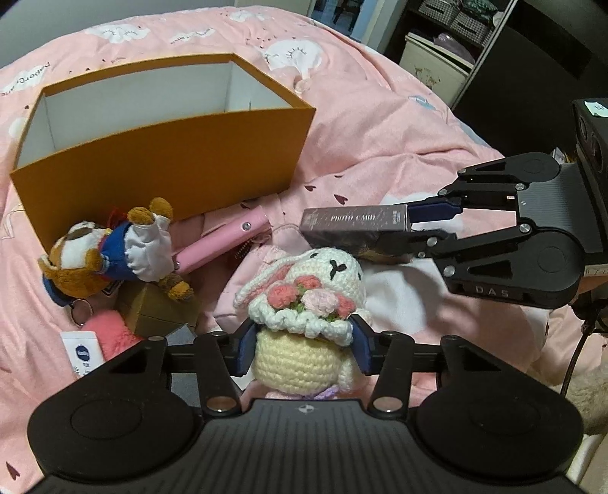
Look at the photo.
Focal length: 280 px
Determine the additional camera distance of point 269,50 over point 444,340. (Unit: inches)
18.5

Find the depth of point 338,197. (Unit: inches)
11.9

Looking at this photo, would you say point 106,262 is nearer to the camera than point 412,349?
no

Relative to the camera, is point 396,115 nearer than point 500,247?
no

